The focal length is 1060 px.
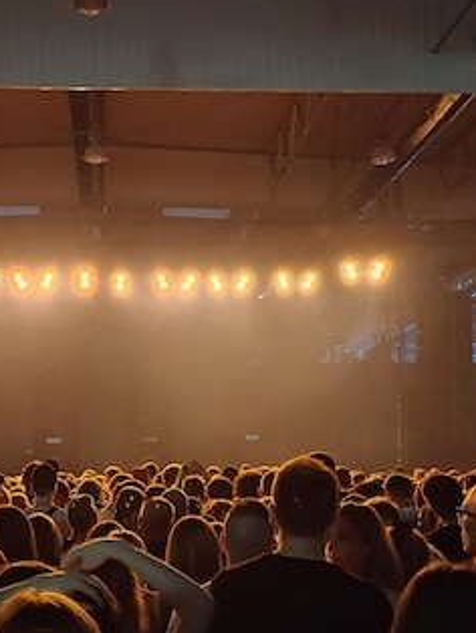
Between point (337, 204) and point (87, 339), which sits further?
point (87, 339)

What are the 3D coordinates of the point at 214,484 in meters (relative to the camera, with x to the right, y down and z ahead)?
(-0.21, 1.54, 9.62)

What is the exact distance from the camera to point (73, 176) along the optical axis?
50.2ft

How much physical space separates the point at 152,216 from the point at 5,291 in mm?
6541

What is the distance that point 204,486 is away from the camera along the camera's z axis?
10263 mm

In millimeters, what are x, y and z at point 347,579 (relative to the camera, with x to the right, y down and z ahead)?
(345, 825, 3305)

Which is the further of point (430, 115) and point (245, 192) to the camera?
point (245, 192)

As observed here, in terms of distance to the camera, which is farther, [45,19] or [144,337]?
[144,337]

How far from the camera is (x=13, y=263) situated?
1607 centimetres

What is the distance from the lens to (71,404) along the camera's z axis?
73.9 feet

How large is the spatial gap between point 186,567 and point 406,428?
684 inches

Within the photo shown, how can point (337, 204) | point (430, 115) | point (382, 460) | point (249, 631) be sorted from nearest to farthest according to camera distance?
point (249, 631), point (430, 115), point (337, 204), point (382, 460)

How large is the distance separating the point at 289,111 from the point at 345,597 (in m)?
10.00

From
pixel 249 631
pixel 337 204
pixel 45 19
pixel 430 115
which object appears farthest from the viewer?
pixel 337 204

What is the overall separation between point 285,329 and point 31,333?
5518 millimetres

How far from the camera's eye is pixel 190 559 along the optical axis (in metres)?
4.70

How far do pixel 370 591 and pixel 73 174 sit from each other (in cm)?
1260

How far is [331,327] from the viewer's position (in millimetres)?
24072

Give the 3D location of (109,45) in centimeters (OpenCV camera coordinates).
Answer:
(-92, -193, 771)

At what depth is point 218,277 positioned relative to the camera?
708 inches

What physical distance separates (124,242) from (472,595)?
1306cm

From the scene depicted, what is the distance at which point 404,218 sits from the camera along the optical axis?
49.3 feet

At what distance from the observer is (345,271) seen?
16.1 meters
